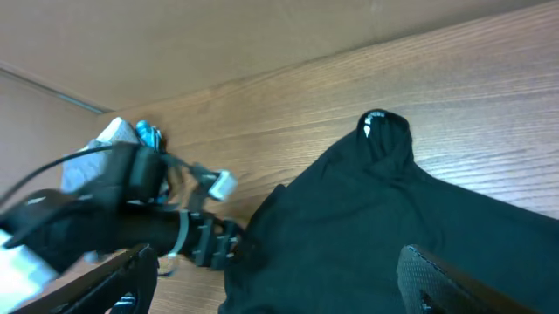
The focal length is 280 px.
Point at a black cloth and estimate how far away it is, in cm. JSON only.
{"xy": [363, 205], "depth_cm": 46.2}
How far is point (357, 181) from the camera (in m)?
0.482
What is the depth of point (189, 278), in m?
0.555
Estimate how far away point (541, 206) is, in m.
0.363
